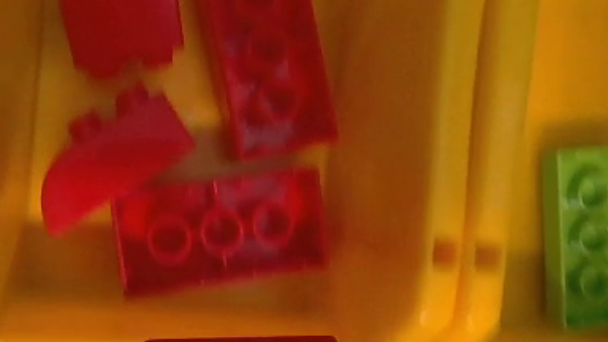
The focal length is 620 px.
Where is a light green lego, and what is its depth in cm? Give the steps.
Pixel: (591, 182)
Opposite edges: (589, 147), (594, 326)
Size in pixels = sqrt((594 - 589)^2 + (326 - 147)^2) = 179 px
Physical size ≈ 6.4 cm
Depth = focal length * physical size / size in pixels = 620 * 6.4 / 179 = 22.2 cm
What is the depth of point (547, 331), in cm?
21.9
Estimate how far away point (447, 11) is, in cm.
14.0
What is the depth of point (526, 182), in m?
0.225
